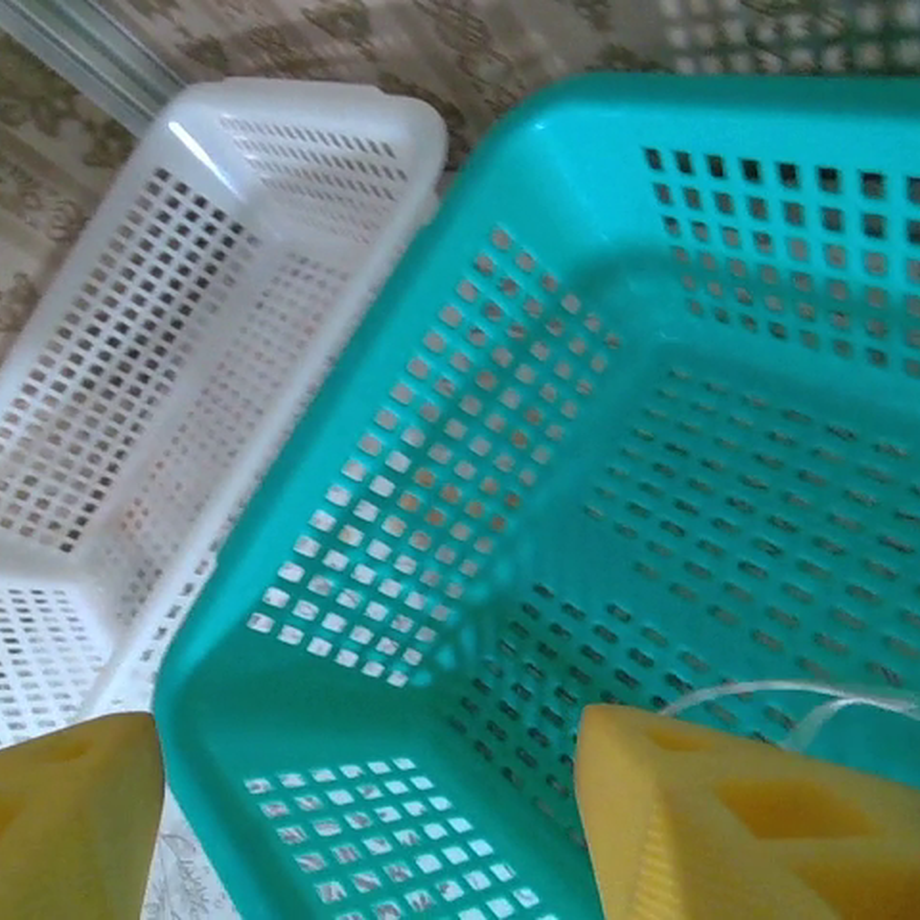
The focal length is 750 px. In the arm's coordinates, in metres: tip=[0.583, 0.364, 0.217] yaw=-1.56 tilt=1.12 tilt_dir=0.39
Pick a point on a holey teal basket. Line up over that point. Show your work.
Holey teal basket: at (633, 445)
Spot straight below the gripper: (753, 835)
Error right in the image ≈ -0.007 m
Error up in the image ≈ 0.137 m
Image right, in the arm's axes = (cos(yaw), sin(yaw)) = (cos(-1.56), sin(-1.56)) = (0.011, -1.000)
Image up, in the arm's axes = (-sin(yaw), cos(yaw)) = (1.000, 0.011)
Move = error right × image right + error up × image up = -0.007 × (0.011, -1.000) + 0.137 × (1.000, 0.011) = (0.137, 0.009) m
Target = tip + move = (0.583, 0.364) + (0.137, 0.009) = (0.720, 0.373) m
Distance to move = √(0.137² + 0.009²) = 0.137 m
Lined up before the move (within 0.02 m)? 0.137 ≥ 0.02, so no
